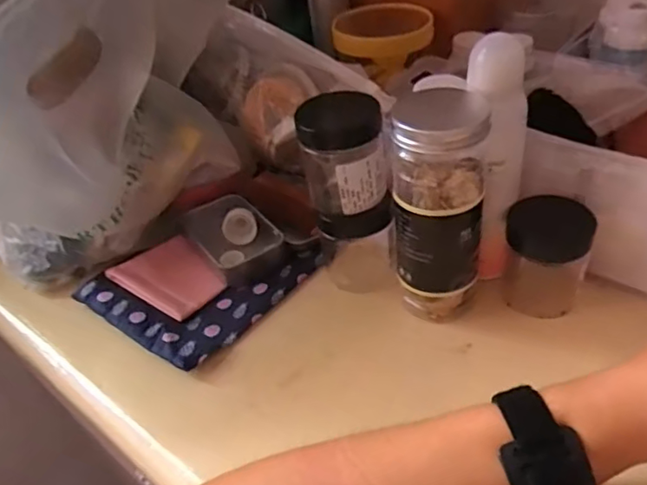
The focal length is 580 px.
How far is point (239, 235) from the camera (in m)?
0.483
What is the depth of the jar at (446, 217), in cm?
38.6
